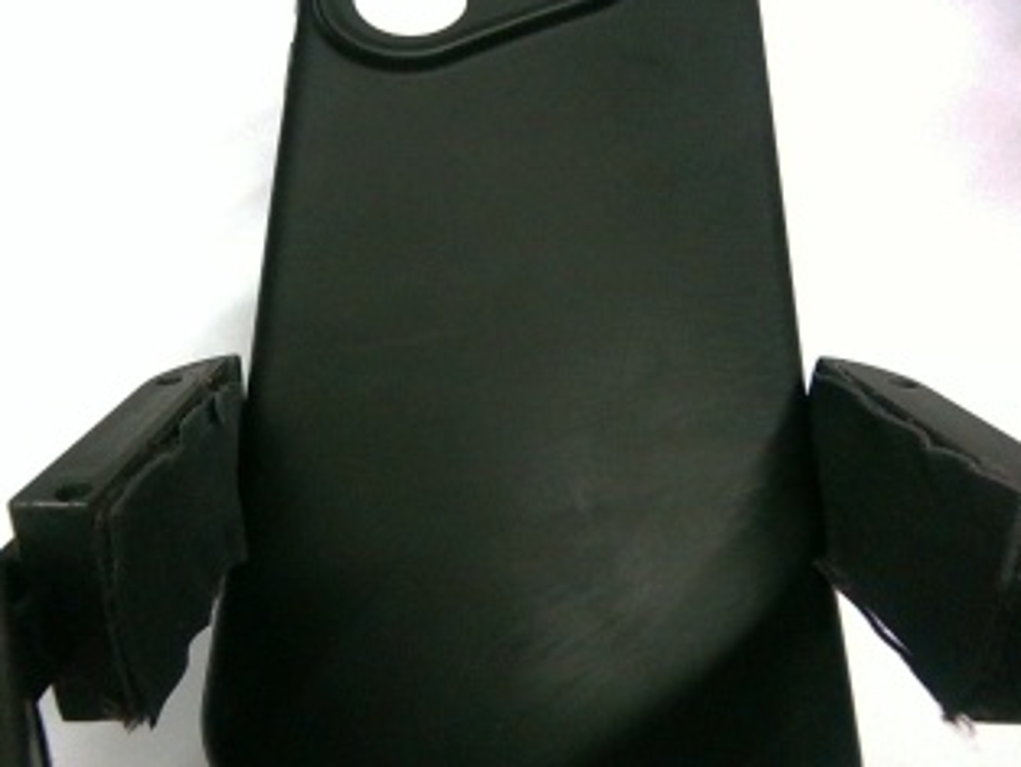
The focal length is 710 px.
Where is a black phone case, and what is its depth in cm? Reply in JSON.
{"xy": [526, 595], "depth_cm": 7.8}
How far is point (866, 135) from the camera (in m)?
0.196
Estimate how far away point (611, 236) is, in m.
0.091
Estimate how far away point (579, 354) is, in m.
0.087
